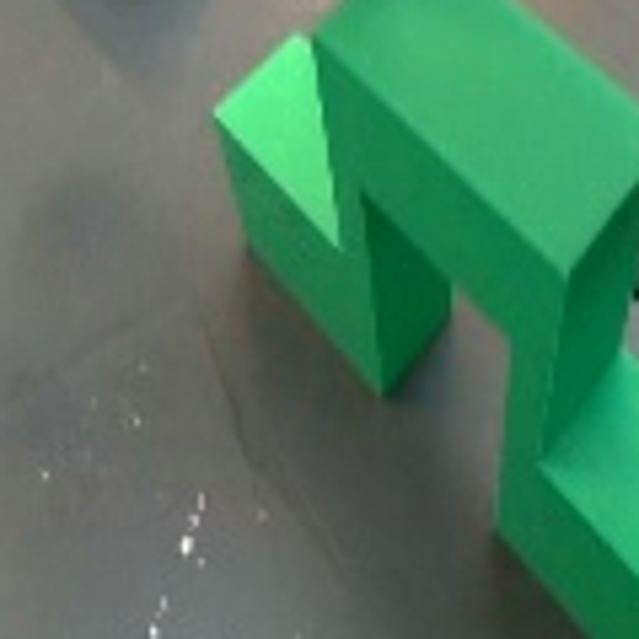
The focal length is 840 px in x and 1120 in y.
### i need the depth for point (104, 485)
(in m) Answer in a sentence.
The z-distance from the camera to point (104, 485) is 0.237 m.

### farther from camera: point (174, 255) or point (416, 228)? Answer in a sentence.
Of point (174, 255) and point (416, 228), the one sitting further away is point (174, 255).

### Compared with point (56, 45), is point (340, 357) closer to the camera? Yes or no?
Yes.

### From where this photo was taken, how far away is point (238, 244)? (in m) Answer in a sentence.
Along the camera's viewing axis, point (238, 244) is 0.264 m out.

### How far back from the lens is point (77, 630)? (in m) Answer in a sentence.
Point (77, 630) lies at roughly 0.222 m from the camera.

